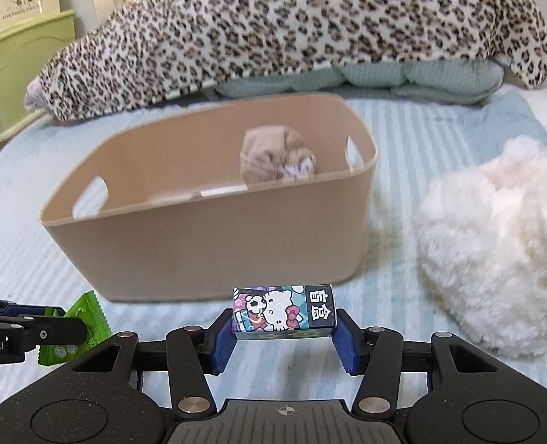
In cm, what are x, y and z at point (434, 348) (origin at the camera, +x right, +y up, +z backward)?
(4.9, -3.8, -7.8)

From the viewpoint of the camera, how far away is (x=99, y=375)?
0.060 meters

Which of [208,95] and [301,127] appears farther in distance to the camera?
[208,95]

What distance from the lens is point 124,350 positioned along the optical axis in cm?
7.7

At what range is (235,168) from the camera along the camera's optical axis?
0.378 m

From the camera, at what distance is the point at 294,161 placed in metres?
0.328

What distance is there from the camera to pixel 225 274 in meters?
0.232

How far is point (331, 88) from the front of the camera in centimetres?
66.7

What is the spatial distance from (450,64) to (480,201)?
19.00 inches

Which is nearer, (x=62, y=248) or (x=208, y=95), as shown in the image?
(x=62, y=248)

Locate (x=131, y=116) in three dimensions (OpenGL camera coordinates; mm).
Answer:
(-364, 275, -692)

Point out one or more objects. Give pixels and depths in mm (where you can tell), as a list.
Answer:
- leopard-print blanket [288,28]: 523 mm
- green cabinet [13,52]
- green quilt [410,77]: 575 mm
- fluffy white plush [512,245]: 155 mm
- small cartoon-printed box [283,308]: 126 mm

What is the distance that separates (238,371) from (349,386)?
3.23 inches

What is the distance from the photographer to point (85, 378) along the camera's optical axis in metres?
0.057

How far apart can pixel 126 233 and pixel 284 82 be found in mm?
554

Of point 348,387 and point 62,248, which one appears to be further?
point 62,248

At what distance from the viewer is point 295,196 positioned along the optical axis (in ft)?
0.608

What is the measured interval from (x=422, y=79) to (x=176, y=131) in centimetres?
52.1
